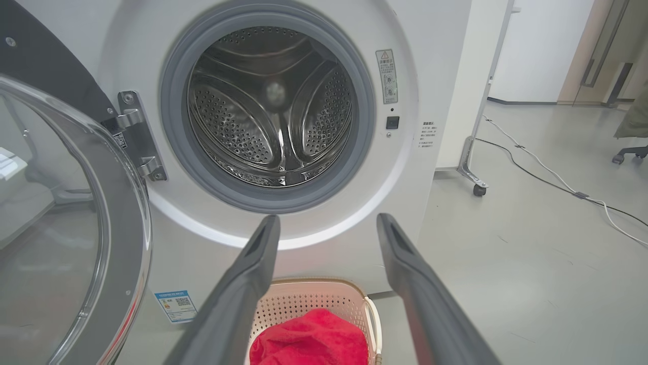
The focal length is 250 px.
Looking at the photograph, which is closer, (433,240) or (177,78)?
(177,78)

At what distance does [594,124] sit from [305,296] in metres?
3.375

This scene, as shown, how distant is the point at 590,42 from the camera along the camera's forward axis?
100.25 inches

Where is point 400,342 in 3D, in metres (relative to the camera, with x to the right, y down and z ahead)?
(0.169, 0.325, 0.552)

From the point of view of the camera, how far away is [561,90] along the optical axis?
9.250ft

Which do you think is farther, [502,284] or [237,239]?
[502,284]

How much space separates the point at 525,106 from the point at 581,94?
0.747m

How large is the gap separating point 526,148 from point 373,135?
180.3 cm

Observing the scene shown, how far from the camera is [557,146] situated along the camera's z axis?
1.706 meters

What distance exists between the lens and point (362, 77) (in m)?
0.368

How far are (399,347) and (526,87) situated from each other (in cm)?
350.4

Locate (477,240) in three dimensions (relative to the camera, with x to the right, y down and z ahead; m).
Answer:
(0.537, 0.146, 0.864)

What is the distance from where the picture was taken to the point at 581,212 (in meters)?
1.021

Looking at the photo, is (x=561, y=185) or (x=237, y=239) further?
(x=561, y=185)

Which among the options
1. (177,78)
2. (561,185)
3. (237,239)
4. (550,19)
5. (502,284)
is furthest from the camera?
(550,19)

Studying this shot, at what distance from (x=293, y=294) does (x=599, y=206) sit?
143.0cm

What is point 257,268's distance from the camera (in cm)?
7.7

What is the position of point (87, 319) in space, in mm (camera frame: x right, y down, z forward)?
(-248, 125, 244)

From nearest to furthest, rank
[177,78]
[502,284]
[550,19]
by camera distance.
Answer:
1. [177,78]
2. [502,284]
3. [550,19]

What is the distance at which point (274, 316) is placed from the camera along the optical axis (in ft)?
1.804

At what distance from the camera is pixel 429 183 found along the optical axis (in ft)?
1.557

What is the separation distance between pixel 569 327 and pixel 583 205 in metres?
0.796

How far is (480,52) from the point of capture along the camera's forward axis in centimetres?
92.3
